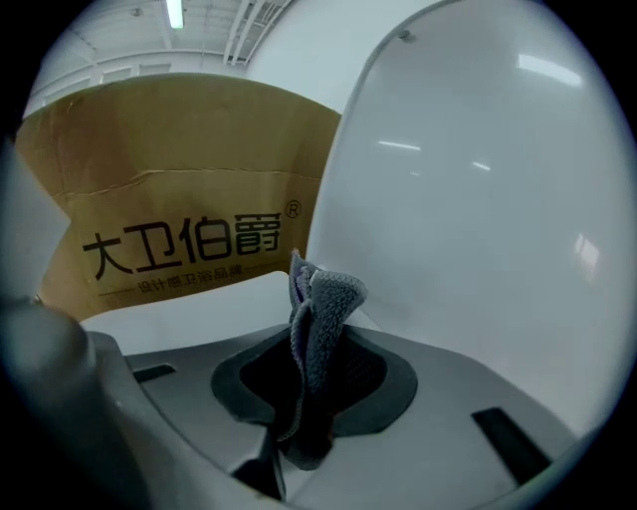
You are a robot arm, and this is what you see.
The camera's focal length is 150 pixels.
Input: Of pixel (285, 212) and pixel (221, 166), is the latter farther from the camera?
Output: Nope.
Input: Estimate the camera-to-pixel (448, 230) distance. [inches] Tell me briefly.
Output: Measured from the camera, pixel (448, 230) is 3.1in away.
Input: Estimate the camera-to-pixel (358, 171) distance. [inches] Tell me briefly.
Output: The range from the camera to pixel (358, 171) is 4.8in.
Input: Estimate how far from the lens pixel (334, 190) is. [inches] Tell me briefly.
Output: In this image, the depth of pixel (334, 190) is roughly 5.7in.
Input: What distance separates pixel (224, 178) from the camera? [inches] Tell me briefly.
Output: In camera coordinates, pixel (224, 178) has a depth of 6.9in.
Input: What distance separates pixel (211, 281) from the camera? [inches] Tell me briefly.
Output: The camera is separated from pixel (211, 281) by 9.2in.
